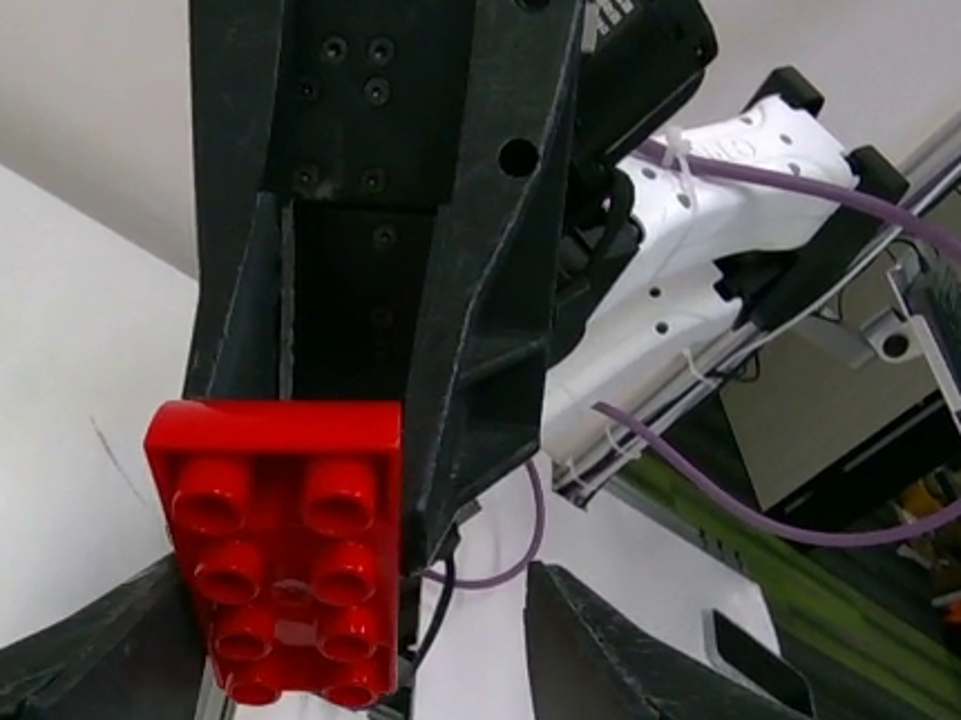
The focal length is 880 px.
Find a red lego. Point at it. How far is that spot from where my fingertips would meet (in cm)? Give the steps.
Where the fingertips would meet: at (362, 578), depth ≈ 14.9 cm
Red lego: at (280, 493), depth ≈ 11.4 cm
Forward = object depth − fingertip depth = 11.4 − 14.9 = -3.5 cm
Right of the fingertips ≈ -0.9 cm
Down from the fingertips ≈ -1.5 cm
Straight-line distance = √(forward² + right² + down²) = √((-3.5)² + (-0.9)² + (-1.5)²) = 3.9 cm
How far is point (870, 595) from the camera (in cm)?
372.1
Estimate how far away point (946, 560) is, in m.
4.341
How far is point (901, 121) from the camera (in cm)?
65.7
